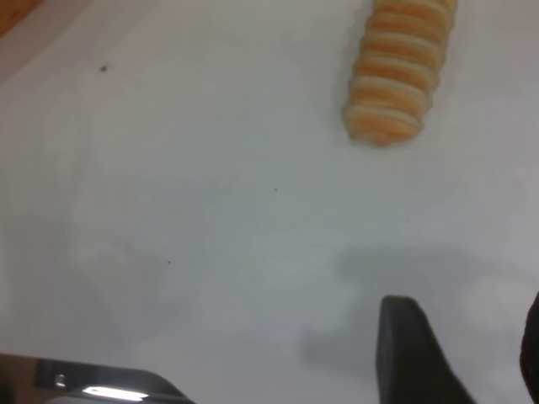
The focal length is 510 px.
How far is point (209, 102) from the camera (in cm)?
42.8
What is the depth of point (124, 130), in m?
0.432
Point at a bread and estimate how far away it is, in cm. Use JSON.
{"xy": [395, 76], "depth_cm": 37.5}
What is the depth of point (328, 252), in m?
0.405
